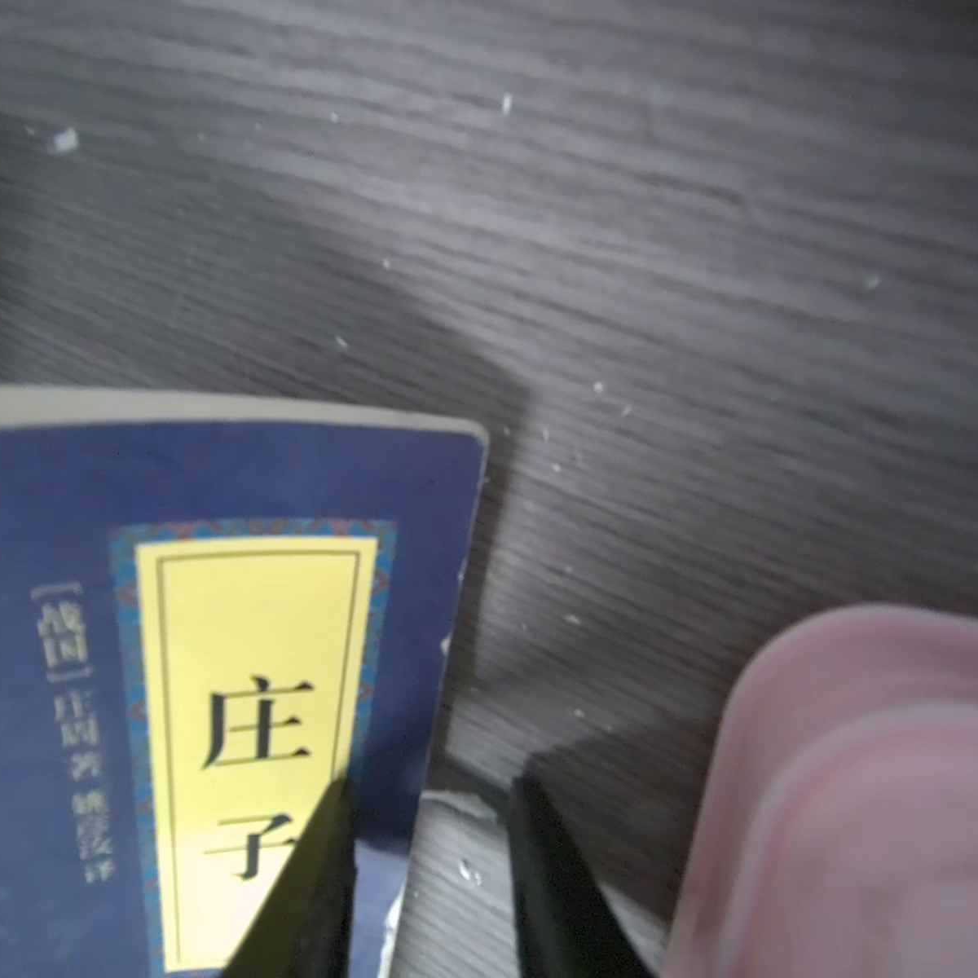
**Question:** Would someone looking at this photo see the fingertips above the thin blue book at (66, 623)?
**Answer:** no

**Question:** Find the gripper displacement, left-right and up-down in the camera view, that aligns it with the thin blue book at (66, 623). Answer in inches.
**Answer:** left: 1.7, up: 1.8

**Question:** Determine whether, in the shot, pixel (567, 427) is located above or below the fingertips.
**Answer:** above

